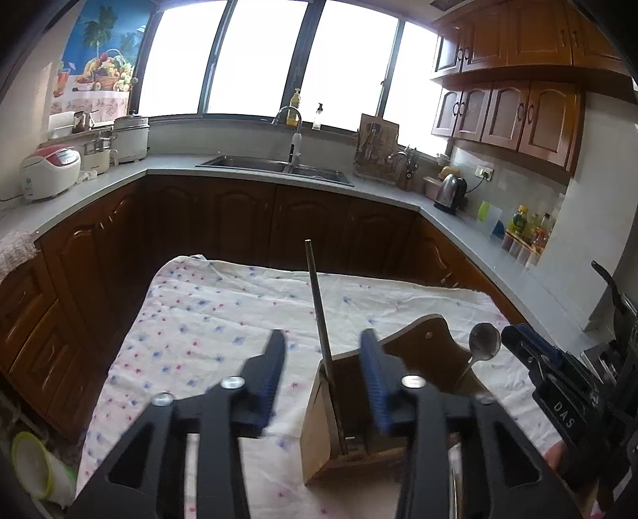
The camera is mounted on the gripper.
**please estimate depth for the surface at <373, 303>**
I'd say 45.4 cm.

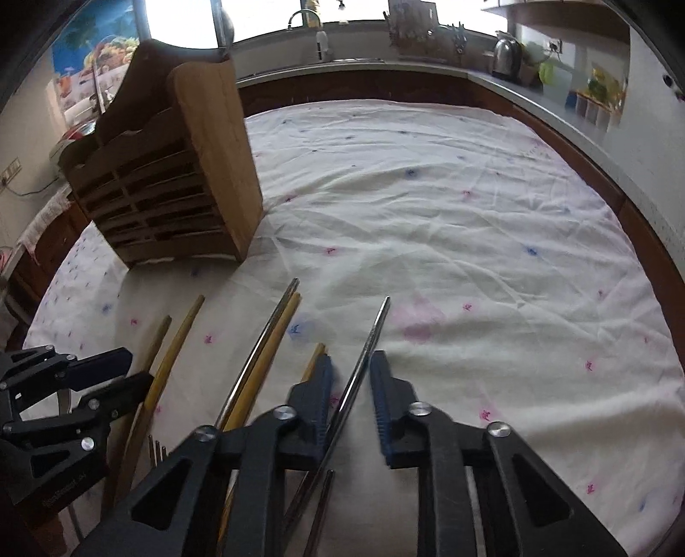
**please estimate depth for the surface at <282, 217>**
I'd say 20.1 cm.

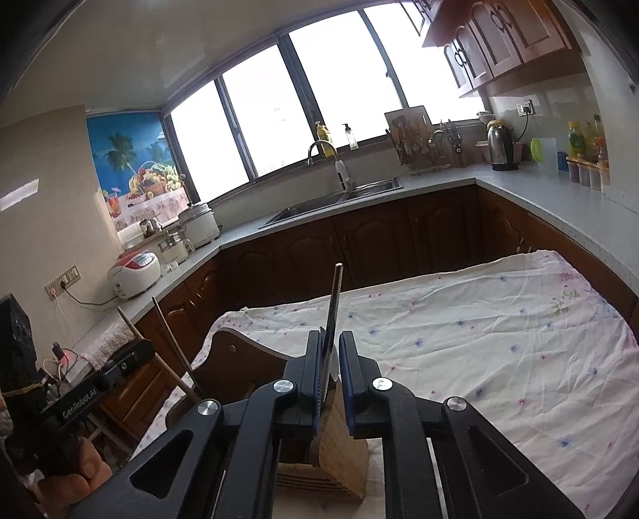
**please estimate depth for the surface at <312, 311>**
I'd say 48.4 cm.

